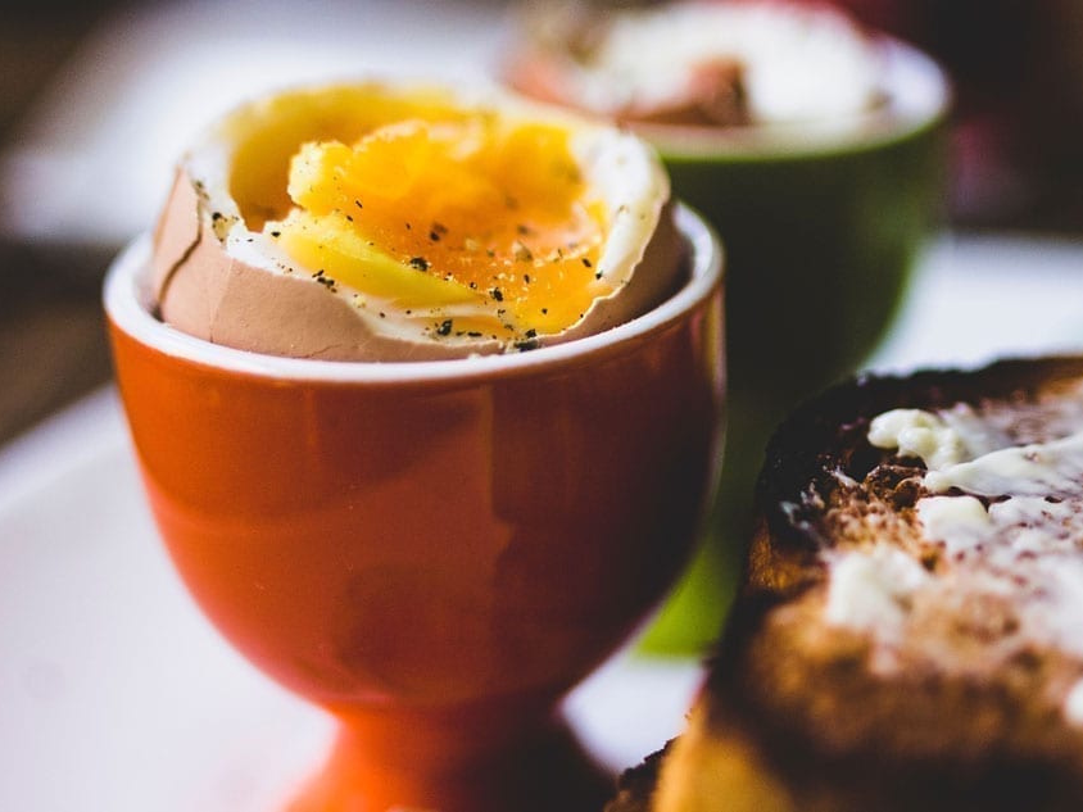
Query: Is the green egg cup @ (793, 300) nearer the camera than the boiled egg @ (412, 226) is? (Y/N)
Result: N
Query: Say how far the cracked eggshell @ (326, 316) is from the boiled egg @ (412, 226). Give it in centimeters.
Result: about 1.3 centimeters
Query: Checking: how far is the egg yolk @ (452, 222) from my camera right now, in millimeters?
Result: about 149 millimeters
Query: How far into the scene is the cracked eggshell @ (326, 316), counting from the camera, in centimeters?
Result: about 13.7 centimeters
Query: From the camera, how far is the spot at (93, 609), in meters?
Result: about 0.181 meters
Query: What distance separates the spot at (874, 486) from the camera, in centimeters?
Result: about 14.5 centimeters
